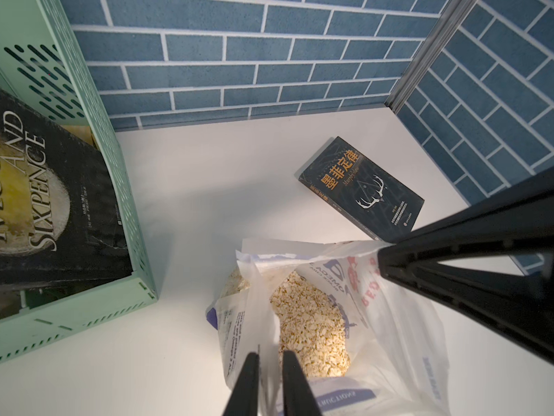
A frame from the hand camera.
**Question:** What's the sideways correction so the jaws line up with the black book located at (x=341, y=176)?
**Answer:** 132 millimeters to the right.

**Question:** If the hand keeps moving straight where it points, how far until the fingertips are level with the black book located at (x=341, y=176)?
**Answer:** ~360 millimeters.

